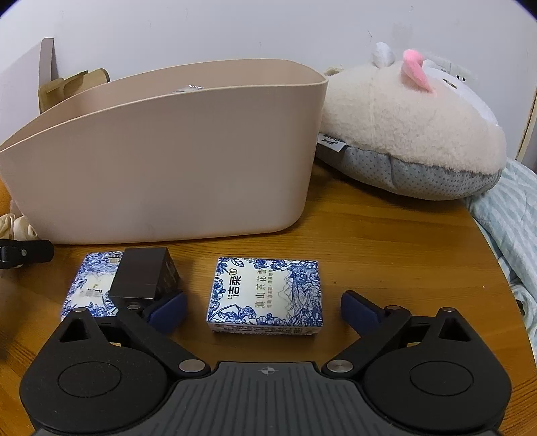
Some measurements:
<question>which one closer to camera, the cream plush toy located at [409, 134] or the small dark box located at [143, 277]?</question>
<answer>The small dark box.</answer>
<question>which one closer to camera, the wooden counter located at [386, 235] or the blue-and-white tissue pack located at [265, 297]?</question>
<answer>The blue-and-white tissue pack.</answer>
<question>How far from the wooden counter located at [386, 235] is the cream plush toy located at [409, 134]?</question>
<answer>About 3.5 inches.</answer>
<question>The beige container located at [168, 161] is how far from the camera?</question>
<answer>About 5.2 inches.</answer>
<question>Tell me the width of the blue-and-white tissue pack located at [265, 297] in the real world.</question>
<answer>About 2.5 inches.</answer>
